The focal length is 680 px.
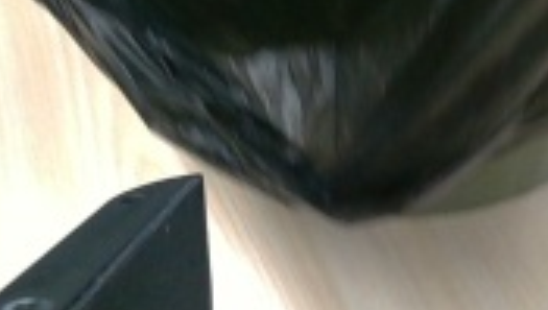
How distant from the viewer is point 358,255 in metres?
0.192

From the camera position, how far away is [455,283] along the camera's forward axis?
0.594 feet

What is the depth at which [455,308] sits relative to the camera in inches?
6.96

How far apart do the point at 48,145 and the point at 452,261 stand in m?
0.136

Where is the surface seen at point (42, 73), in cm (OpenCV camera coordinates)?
(-7.9, -2.9, 26.1)

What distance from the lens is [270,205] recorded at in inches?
8.21

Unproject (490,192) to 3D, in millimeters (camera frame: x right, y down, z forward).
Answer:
(62, 11, 190)

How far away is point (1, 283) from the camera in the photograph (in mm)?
209

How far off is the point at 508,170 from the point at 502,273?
2.9 centimetres

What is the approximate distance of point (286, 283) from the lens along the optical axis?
0.191 m

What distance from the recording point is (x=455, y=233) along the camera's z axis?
19.0cm

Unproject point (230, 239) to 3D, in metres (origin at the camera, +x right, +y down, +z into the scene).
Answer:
(-0.012, 0.025, 0.204)

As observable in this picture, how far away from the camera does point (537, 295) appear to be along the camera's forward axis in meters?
0.174

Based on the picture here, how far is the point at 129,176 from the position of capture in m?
0.225
